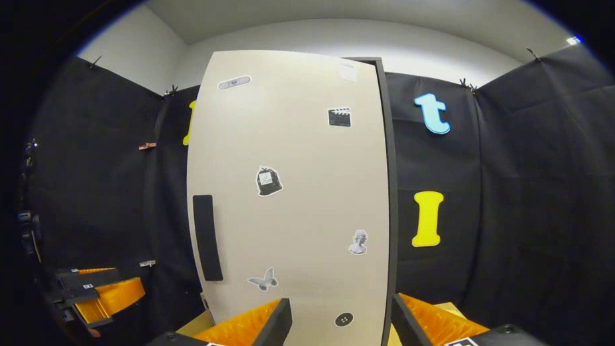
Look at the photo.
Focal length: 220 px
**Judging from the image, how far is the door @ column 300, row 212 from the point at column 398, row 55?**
Approximately 134.1 cm.

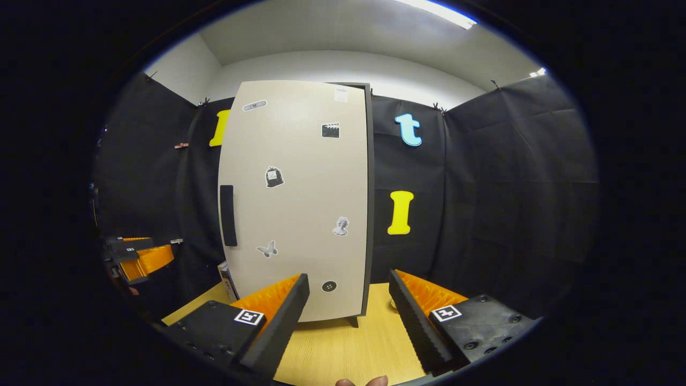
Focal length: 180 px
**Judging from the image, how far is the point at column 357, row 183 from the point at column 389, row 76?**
Approximately 136.1 cm.

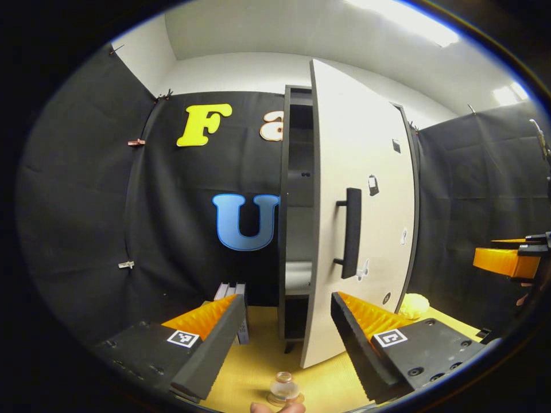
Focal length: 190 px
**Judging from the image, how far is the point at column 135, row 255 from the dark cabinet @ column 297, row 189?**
Approximately 91.7 cm.

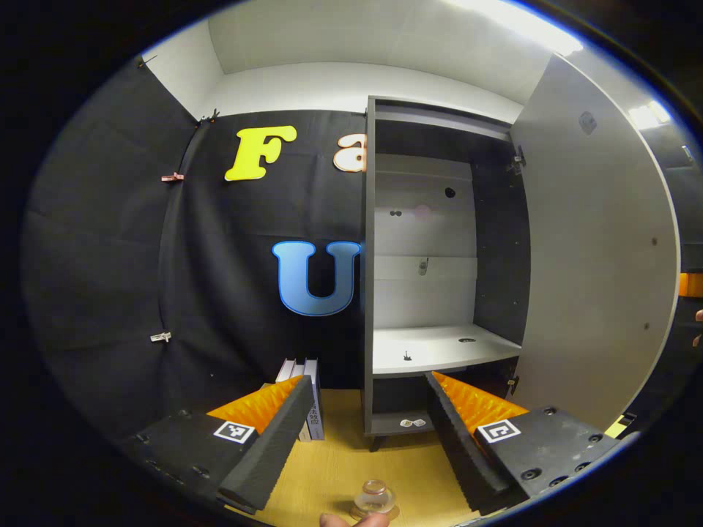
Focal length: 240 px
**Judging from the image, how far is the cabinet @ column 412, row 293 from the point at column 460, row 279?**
Approximately 17.0 cm.

